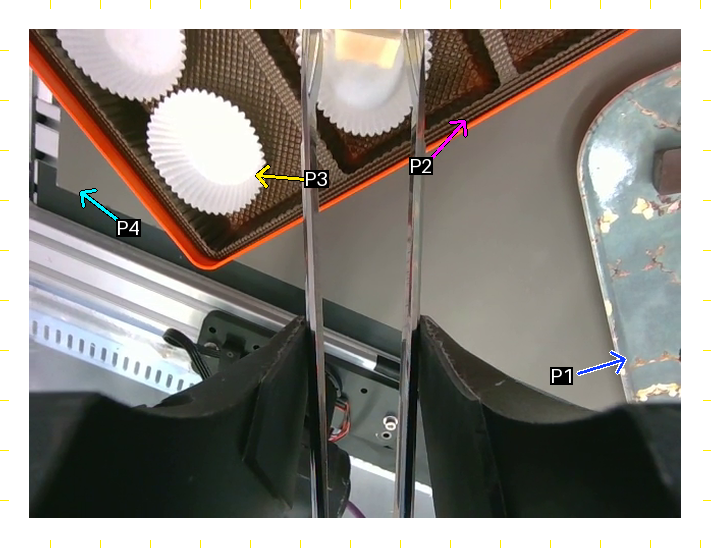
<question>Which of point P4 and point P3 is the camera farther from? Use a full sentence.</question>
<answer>Between point P4 and point P3, the greater distance from the camera belongs to point P4.</answer>
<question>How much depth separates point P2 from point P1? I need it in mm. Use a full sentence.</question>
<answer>The distance from the camera to point P1 exceeds that to point P2 by 106 mm.</answer>
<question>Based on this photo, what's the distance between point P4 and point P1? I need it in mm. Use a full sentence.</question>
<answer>As the crow flies, point P4 to point P1 is 442 mm.</answer>
